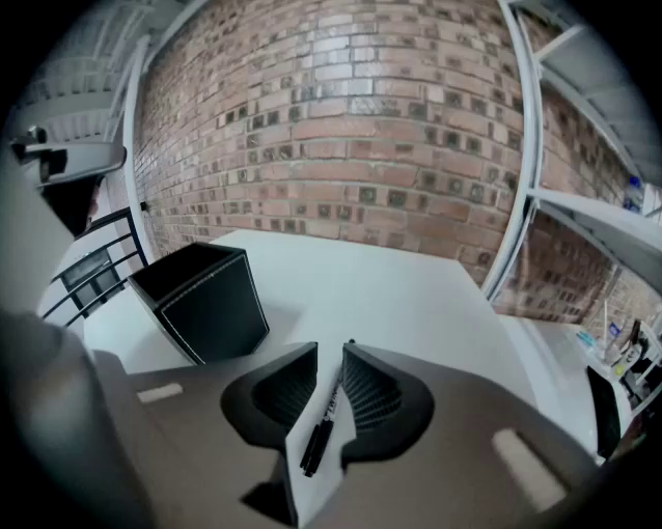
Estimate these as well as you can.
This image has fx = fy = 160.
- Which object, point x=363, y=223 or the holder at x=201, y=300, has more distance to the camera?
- point x=363, y=223
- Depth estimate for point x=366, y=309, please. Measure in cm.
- 24.1 centimetres
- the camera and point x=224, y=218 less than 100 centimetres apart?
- yes
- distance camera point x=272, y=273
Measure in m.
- 0.322 metres
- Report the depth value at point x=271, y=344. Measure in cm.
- 18.2 centimetres
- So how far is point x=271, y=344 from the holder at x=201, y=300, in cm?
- 11.8 centimetres
